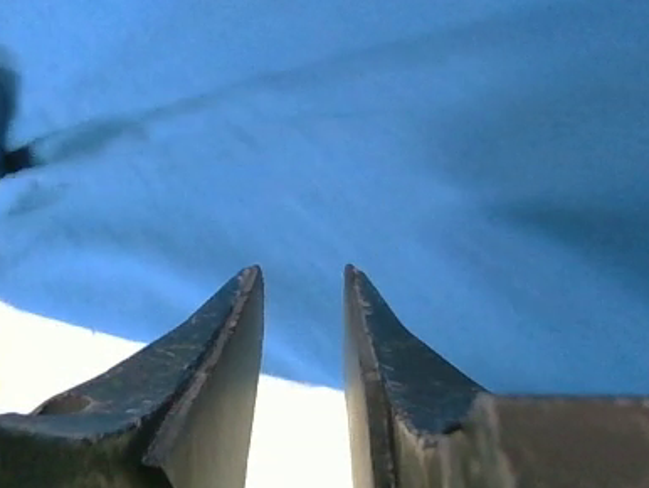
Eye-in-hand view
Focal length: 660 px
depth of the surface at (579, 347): 6.7 in
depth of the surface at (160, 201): 10.2 in
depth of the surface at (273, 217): 8.8 in
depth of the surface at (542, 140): 5.9 in
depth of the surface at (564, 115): 5.7 in
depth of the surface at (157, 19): 8.4 in
